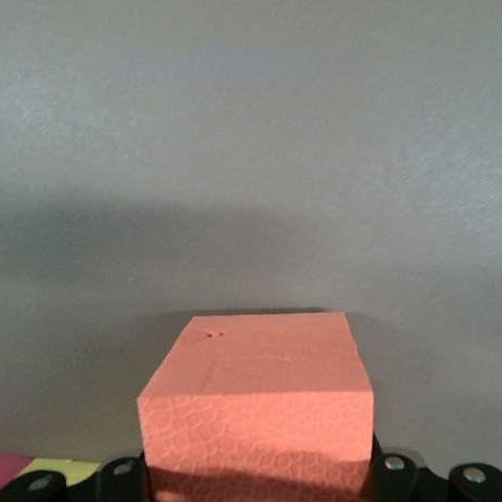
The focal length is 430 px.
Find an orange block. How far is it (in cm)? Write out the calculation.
Position in the image: (256, 405)
Edges: (140, 420), (371, 420)
Apparent size = 371 - 140 = 231 px
Real size ≈ 5.8 cm
Depth = focal length * real size / apparent size = 430 * 5.8 / 231 = 10.8 cm
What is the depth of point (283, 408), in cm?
10.4
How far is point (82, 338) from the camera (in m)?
0.177
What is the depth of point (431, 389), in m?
0.180
